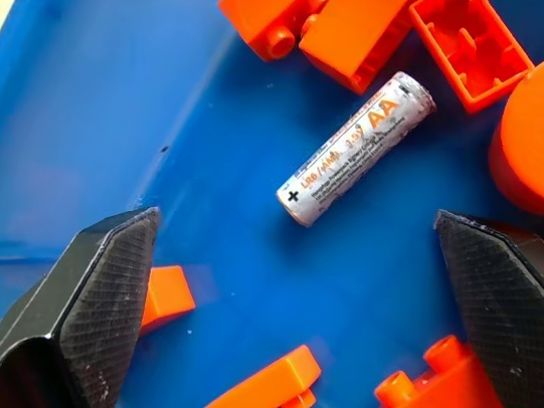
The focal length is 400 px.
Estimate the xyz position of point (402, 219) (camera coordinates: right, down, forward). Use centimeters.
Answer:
(3.4, 0.4, 10.5)

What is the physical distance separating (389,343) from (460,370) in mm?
20

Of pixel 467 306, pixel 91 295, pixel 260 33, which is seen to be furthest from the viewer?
pixel 260 33

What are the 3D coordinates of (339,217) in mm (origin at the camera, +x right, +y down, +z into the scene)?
(19, 4, 110)

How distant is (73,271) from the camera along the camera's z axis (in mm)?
64

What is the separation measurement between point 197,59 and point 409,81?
0.067 m

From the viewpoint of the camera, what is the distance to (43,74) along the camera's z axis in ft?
0.303

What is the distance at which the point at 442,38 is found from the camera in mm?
98

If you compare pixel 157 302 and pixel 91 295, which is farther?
pixel 157 302

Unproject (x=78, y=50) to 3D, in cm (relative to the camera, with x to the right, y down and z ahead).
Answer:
(-4.8, -3.8, 9.6)

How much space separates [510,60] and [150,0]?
9.1 cm

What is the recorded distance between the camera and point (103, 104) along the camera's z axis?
0.355 ft

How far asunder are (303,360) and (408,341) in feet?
0.089

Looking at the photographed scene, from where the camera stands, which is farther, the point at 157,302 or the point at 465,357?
the point at 157,302

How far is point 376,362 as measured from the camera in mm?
103

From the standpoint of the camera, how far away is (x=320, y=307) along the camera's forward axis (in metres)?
0.109

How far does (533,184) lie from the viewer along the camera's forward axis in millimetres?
76

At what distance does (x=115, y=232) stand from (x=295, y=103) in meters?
0.068

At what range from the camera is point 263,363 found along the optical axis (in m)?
0.115

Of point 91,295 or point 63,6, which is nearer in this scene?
point 91,295

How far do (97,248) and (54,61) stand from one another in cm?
5.2

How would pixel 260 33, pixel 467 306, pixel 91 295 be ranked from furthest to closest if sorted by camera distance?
1. pixel 260 33
2. pixel 467 306
3. pixel 91 295

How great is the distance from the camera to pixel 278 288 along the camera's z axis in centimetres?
11.4
